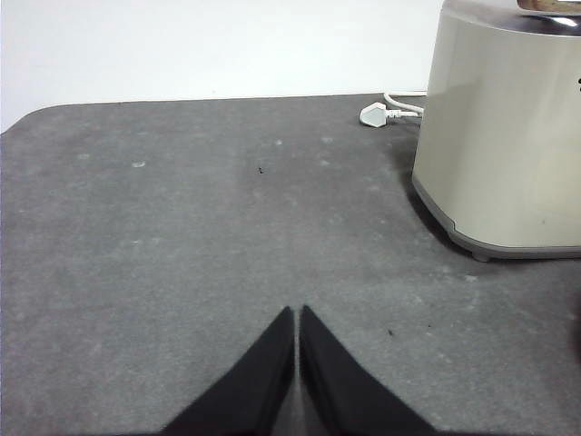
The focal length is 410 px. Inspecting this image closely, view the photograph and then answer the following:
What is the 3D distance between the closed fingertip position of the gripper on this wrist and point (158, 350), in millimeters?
174

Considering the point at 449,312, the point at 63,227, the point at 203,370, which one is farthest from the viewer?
the point at 63,227

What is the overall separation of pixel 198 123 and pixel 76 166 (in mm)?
189

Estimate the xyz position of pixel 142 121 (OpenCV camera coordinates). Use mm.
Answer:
(-231, -145, 619)

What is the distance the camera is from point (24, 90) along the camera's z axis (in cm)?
66.1

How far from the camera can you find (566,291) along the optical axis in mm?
309

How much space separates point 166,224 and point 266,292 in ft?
0.44

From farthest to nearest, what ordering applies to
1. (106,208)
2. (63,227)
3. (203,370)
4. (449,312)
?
(106,208) > (63,227) > (449,312) > (203,370)

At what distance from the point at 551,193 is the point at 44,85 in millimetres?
717

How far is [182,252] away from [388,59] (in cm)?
54.6

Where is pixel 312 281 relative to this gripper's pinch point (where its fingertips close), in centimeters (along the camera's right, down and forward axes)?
(1.1, 1.9, 19.5)

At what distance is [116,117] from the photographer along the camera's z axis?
63.1 centimetres

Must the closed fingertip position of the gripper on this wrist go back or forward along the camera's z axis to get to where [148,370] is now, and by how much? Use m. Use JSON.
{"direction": "forward", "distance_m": 0.127}

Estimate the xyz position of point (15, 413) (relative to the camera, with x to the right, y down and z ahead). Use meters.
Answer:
(-0.155, 0.107, 0.225)

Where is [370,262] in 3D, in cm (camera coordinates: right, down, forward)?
(6.0, 3.6, 33.7)

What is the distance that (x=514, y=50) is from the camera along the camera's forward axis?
0.822ft

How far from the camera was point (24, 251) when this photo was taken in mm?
349

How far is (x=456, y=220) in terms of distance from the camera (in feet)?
1.08

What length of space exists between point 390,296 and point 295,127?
36.0 centimetres

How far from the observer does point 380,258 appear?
0.34m

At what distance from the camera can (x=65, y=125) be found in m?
0.60

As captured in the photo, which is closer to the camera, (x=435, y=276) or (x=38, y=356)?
(x=38, y=356)

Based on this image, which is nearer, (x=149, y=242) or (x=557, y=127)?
(x=557, y=127)

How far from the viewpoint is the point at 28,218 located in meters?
0.39

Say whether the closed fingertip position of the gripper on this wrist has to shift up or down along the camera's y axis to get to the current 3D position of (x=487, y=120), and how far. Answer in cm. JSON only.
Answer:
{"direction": "up", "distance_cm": 9.6}

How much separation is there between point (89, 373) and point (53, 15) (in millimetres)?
587

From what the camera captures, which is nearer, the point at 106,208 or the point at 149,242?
the point at 149,242
